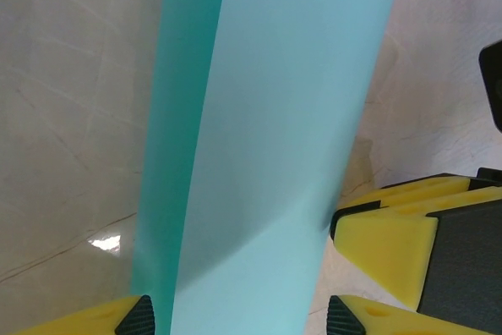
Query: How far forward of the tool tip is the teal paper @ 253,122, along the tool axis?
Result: 0.028 m.
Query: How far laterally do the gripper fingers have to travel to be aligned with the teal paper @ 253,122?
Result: Right 0.004 m.
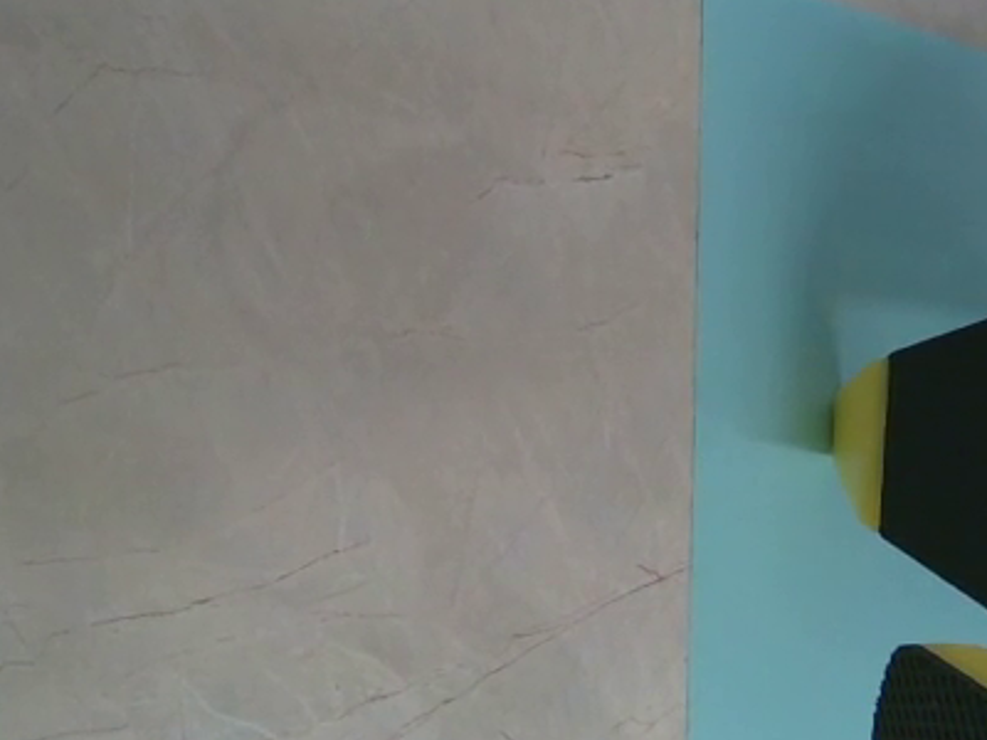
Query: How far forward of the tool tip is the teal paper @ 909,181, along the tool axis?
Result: 0.163 m.
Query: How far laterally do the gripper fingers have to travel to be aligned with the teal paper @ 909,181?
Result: Right 0.128 m.
